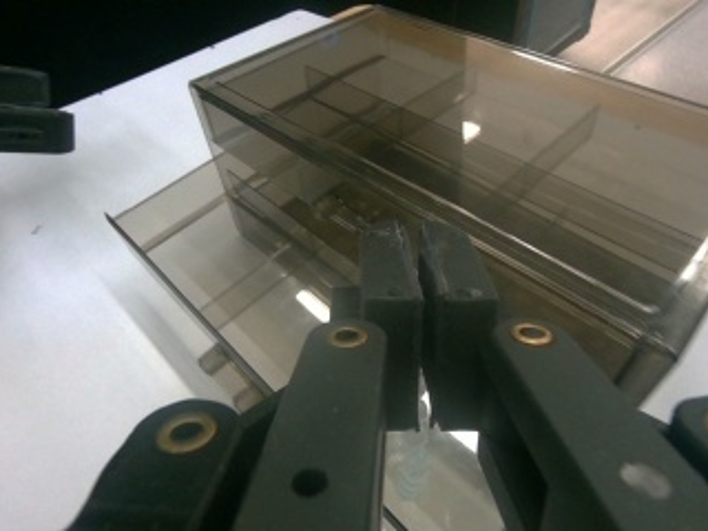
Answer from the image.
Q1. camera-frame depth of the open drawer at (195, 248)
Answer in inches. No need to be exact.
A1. Roughly 11 inches from the viewpoint.

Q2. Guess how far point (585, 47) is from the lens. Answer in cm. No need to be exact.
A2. Maybe 191 centimetres.

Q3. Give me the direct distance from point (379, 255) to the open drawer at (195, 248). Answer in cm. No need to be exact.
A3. About 22 centimetres, straight-line.

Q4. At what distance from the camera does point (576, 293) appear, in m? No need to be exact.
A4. It's roughly 0.14 metres from the lens.

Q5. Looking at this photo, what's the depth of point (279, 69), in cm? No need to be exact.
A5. Around 26 centimetres.

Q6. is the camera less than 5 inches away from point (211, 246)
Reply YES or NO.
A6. NO

